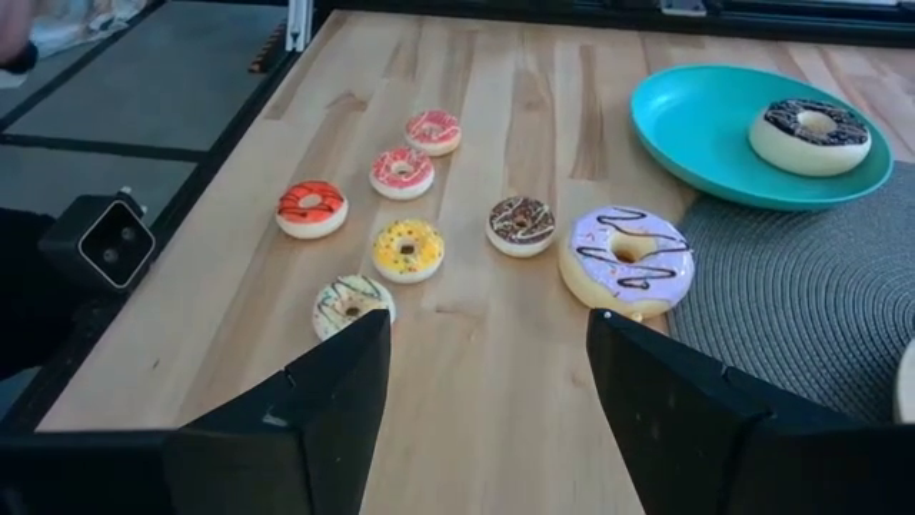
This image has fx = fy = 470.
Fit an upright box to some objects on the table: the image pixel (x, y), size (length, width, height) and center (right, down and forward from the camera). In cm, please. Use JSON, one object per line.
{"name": "yellow donut", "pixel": [408, 251], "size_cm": [4.4, 4.3, 1.8], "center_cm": [-3.3, -0.2, 31.2]}
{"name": "white donut", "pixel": [519, 226], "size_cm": [4.5, 4.5, 1.8], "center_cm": [4.3, -1.9, 32.8]}
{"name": "white donut", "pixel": [310, 209], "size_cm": [4.6, 4.4, 2.0], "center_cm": [-10.3, -3.0, 33.3]}

